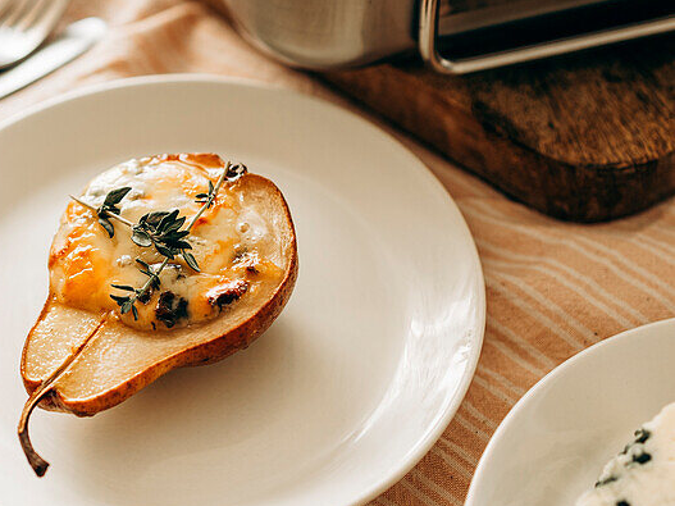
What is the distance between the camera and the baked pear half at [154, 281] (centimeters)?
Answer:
48.1 cm.
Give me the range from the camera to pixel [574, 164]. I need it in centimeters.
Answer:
54.0 cm from the camera.
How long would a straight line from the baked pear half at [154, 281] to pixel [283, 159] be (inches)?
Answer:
It comes to 4.2 in.
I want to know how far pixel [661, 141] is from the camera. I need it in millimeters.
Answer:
Its depth is about 541 mm.
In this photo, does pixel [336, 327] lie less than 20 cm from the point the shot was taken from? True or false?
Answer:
False.
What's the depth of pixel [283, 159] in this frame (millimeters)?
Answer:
About 570 mm.
